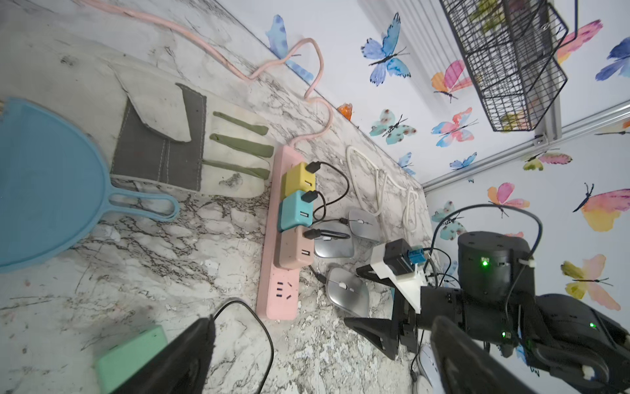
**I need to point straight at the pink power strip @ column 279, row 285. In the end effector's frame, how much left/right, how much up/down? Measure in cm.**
Left 4.6 centimetres; down 11.4 centimetres.

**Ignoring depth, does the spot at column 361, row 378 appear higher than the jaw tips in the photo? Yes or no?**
No.

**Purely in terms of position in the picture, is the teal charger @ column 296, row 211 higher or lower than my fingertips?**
Higher.

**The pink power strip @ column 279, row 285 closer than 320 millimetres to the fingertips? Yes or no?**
Yes.

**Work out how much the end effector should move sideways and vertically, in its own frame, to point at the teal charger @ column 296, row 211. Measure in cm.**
Left 2.5 centimetres; down 3.8 centimetres.

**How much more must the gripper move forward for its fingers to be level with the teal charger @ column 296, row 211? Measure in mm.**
162 millimetres.

